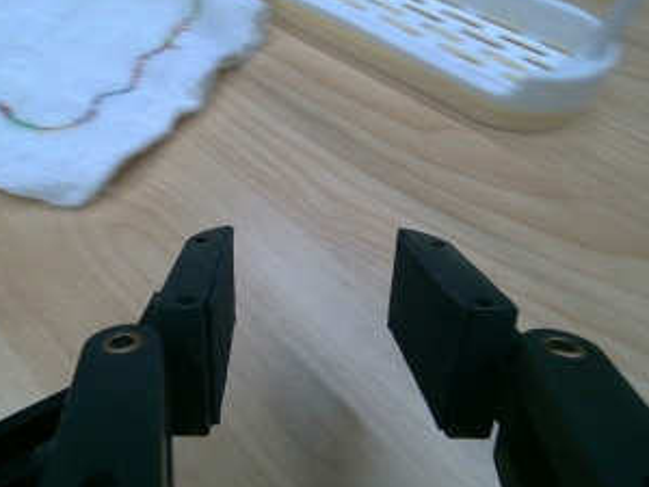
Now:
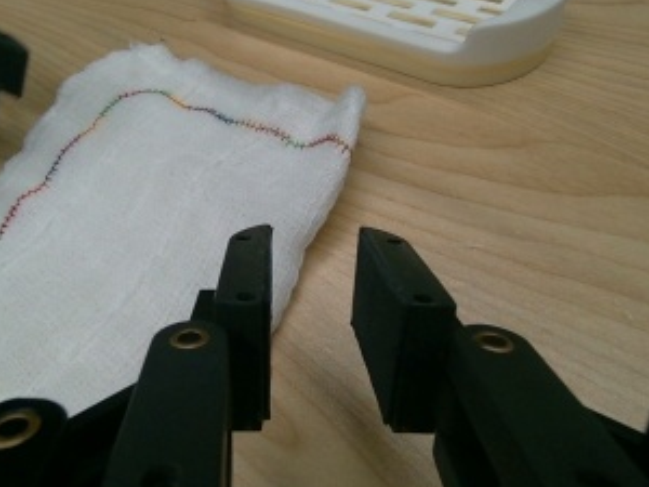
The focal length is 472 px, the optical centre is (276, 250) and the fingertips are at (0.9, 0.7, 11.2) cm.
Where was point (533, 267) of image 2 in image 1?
[564, 315]
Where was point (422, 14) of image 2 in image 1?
[470, 51]
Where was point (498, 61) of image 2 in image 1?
[540, 112]
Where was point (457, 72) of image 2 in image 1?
[501, 115]
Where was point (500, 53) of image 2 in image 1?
[544, 105]
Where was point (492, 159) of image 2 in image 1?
[528, 204]
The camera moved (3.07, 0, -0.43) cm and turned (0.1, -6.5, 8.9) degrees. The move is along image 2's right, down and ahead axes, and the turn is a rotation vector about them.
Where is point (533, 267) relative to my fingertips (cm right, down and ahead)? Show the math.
In image 1: (564, 315)
Lens distortion: small
Without the rotation = (564, 315) rotated by (-0.1, 6.5, -8.9) degrees = (651, 268)
Parallax in x = 651 - 533 = 118 px
Pixels from centre = 651 - 276 = 375 px
Depth = (focal length × move right - pixels from centre × move ahead) / parallax = (472 × 3.07 - 375 × (-0.43)) / 118 = (1449.04 - (-161.25)) / 118 = 1610.29 / 118 = 13.6 cm
Right of the camera = (x - centre x) × depth / focal length = (533 - 276) × 13.6 / 472 = 7.4 cm
Down from the camera = (y - centre y) × depth / focal length = (267 - 250) × 13.6 / 472 = 0.5 cm
From the fingertips = (right, down, depth) - fingertips = (7.4, 0.5, 13.6) - (0.9, 0.7, 11.2) = (6.5, -0.2, 2.4) cm
Between the fingers? no
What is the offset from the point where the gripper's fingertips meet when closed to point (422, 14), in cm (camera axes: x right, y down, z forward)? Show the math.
In image 1: (470, 51)
Lens distortion: small
Without the rotation = (470, 51) rotated by (-0.1, 6.5, -8.9) degrees = (500, 8)
Parallax in x = 500 - 422 = 78 px
Pixels from centre = 500 - 276 = 224 px
Depth = (focal length × move right - pixels from centre × move ahead) / parallax = (472 × 3.07 - 224 × (-0.43)) / 78 = (1449.04 - (-96.32)) / 78 = 1545.36 / 78 = 19.8 cm
Right of the camera ≈ 6.2 cm
Down from the camera ≈ -10.0 cm
From the fingertips = (right, down, depth) - fingertips = (6.2, -10.0, 19.8) - (0.9, 0.7, 11.2) = (5.3, -10.7, 8.6) cm
Between the fingers? no
